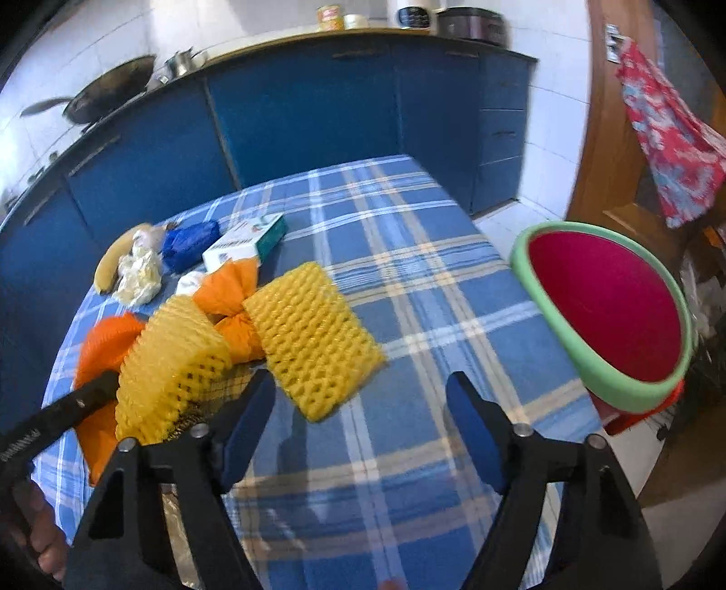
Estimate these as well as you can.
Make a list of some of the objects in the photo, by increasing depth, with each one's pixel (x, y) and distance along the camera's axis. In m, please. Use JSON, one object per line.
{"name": "yellow foam fruit net", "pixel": [169, 371], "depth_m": 0.105}
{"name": "yellow foam fruit net", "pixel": [319, 352], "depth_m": 0.151}
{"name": "orange cloth", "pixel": [223, 292], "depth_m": 0.169}
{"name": "crumpled white plastic wrapper", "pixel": [189, 283], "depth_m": 0.174}
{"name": "crumpled white plastic wrapper", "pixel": [139, 272], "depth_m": 0.217}
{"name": "blue plastic bag", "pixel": [183, 248], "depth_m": 0.246}
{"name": "crumpled white plastic wrapper", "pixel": [153, 238], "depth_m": 0.287}

